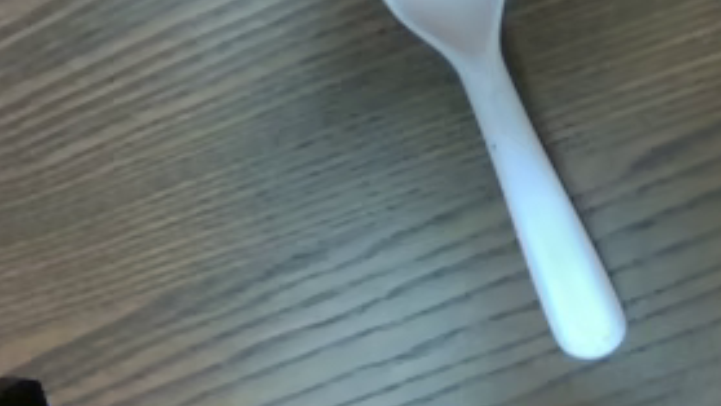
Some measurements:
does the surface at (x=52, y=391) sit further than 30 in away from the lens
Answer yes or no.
no
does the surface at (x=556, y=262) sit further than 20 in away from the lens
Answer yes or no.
no
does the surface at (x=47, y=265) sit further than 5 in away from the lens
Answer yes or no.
yes
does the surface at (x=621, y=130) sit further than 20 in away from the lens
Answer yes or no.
no
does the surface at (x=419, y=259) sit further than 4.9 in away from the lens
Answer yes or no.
yes
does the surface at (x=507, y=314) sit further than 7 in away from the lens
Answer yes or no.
yes
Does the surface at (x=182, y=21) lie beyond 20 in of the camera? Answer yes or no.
no
